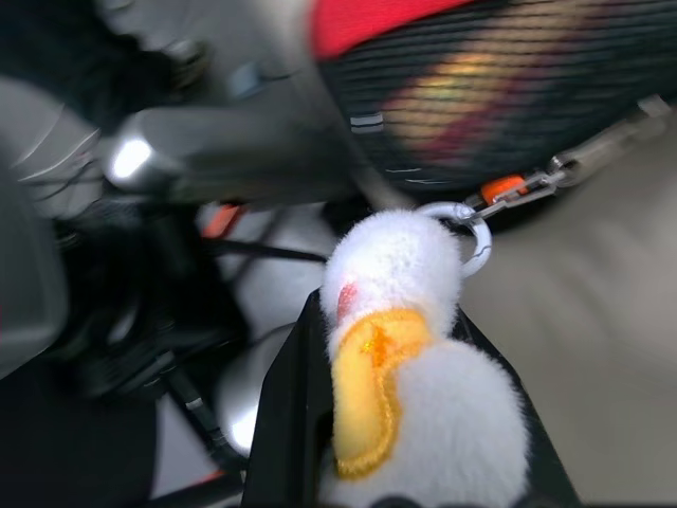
What's the z-distance of pixel [516, 155] from the camera? Use inches. Digits only.

5.7

what is distance of the fluffy white-and-yellow plush zipper charm @ [407, 349] to the camera
Use inches. Digits only.

2.4

Which is at a greater distance from the camera, pixel [459, 273] or pixel [364, 132]?

pixel [364, 132]

Need depth of pixel [218, 384] from the camera. Use inches. Digits only.

11.9

is pixel [420, 261] behind pixel [167, 149] depth-wise

no

Tell me the distance between pixel [342, 368] and the fluffy white-and-yellow plush zipper charm @ [407, 349]. Use inches. Digits only.

0.4

